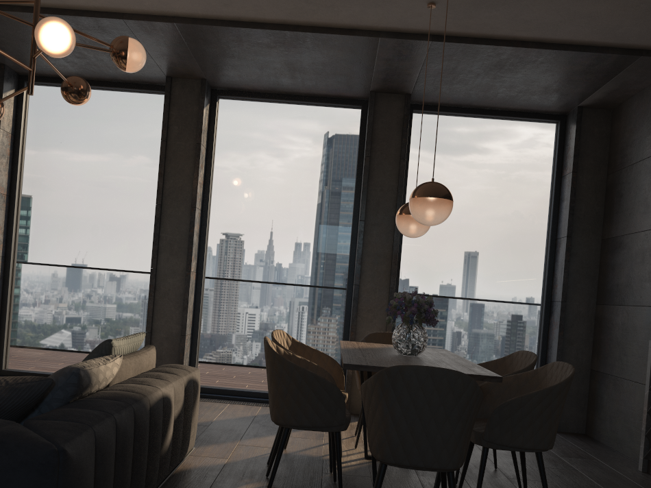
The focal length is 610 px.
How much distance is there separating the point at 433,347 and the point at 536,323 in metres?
1.02

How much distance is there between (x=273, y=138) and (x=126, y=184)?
4.98 ft

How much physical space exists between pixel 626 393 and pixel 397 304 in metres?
2.53

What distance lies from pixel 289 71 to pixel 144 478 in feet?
12.7

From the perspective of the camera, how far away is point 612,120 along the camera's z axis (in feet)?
18.8

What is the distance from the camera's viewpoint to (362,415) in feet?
14.1

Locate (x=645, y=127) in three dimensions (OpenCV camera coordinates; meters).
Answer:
(2.61, -0.95, 5.08)

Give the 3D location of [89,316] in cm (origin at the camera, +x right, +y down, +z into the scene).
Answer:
(-234, 72, 592)

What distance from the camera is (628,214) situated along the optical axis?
5.19 metres

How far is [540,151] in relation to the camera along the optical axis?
5998 millimetres

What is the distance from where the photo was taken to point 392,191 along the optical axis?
5715mm

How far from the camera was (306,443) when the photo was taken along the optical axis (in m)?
4.31

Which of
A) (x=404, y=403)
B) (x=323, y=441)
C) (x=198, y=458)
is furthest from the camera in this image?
(x=323, y=441)

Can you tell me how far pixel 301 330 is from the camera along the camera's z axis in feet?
19.3

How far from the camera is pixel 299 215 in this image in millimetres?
5976

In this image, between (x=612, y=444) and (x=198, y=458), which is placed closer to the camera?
(x=198, y=458)

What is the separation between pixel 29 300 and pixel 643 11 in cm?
570

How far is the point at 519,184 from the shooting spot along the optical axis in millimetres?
5976

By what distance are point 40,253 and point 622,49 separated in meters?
5.39

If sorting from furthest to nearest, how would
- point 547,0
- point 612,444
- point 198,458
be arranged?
1. point 612,444
2. point 547,0
3. point 198,458

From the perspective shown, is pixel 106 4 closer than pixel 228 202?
Yes

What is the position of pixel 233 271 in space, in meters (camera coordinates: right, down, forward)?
(-0.91, 0.27, 5.94)

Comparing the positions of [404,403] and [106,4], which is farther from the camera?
[106,4]
